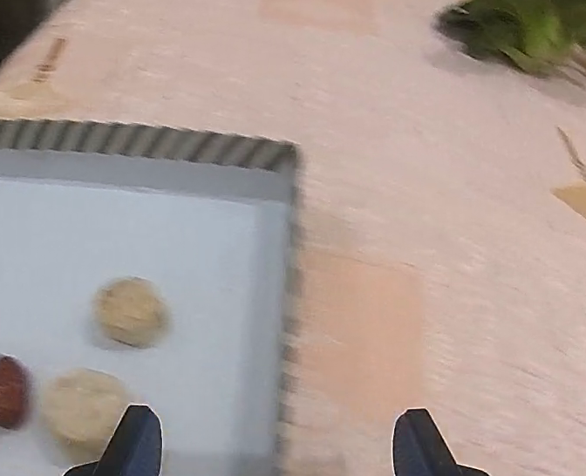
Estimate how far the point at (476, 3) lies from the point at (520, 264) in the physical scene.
233 mm
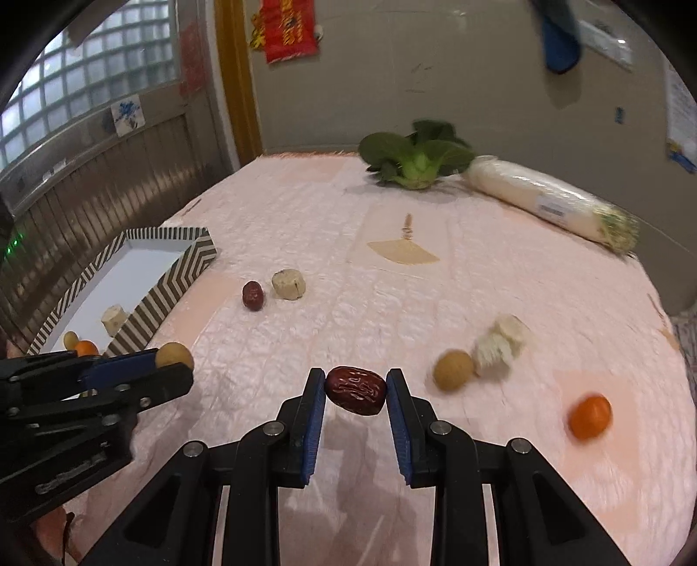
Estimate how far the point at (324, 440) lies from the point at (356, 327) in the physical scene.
90 mm
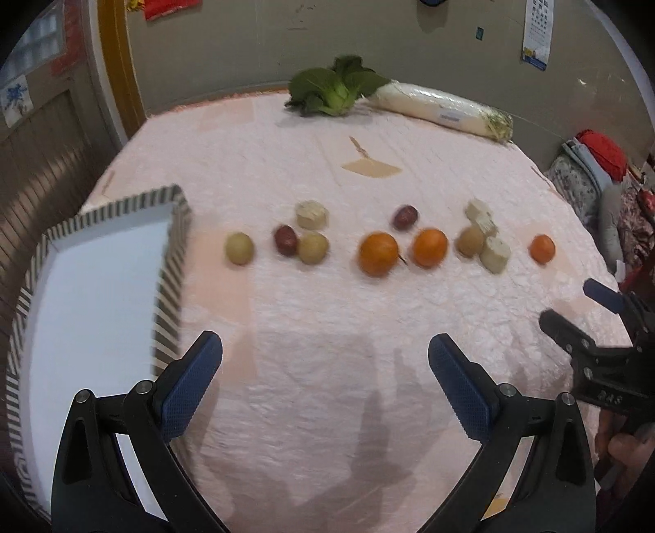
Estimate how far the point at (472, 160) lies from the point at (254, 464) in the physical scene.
459 mm
